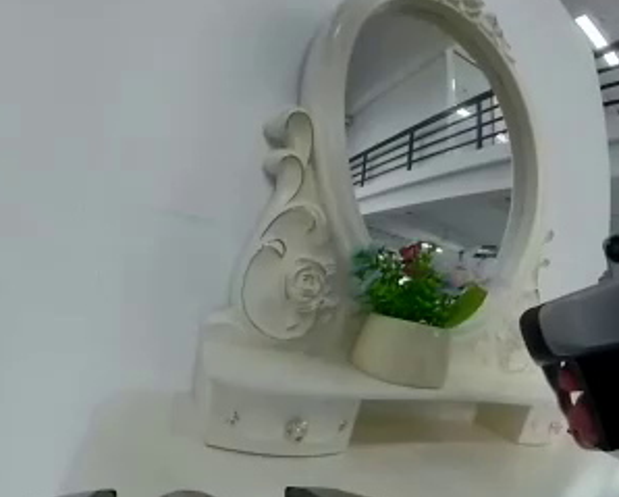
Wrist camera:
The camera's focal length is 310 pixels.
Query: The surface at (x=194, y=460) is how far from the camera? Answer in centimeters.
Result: 24.6 cm
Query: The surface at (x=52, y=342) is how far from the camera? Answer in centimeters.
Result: 32.2 cm
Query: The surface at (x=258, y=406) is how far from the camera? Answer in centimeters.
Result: 28.1 cm
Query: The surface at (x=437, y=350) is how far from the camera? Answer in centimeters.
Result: 39.0 cm
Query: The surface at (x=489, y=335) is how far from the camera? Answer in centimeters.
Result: 58.4 cm
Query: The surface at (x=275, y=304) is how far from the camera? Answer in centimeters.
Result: 41.1 cm
